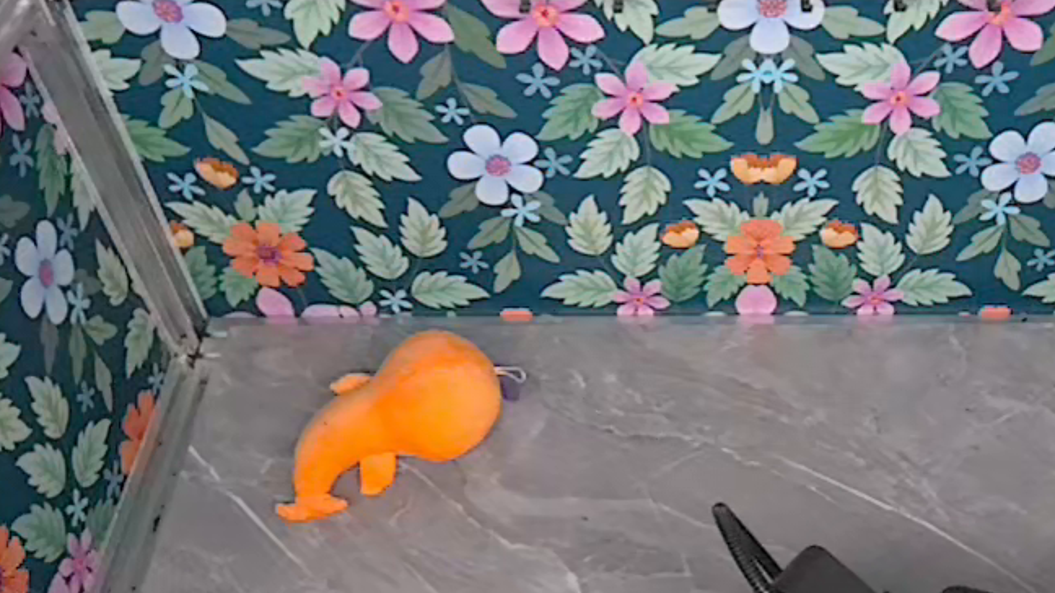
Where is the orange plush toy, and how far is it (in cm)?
(437, 396), 108.3 cm
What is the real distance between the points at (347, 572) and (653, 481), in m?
0.285
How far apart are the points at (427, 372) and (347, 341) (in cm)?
20.2
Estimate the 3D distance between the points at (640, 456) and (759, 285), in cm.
23.9
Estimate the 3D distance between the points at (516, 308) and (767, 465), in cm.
33.4
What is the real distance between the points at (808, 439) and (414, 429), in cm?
36.6
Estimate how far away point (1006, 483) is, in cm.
110.2
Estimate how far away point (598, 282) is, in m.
1.230
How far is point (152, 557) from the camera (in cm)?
106.4
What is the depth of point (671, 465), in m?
1.118
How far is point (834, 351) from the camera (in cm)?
121.8
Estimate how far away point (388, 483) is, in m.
1.096
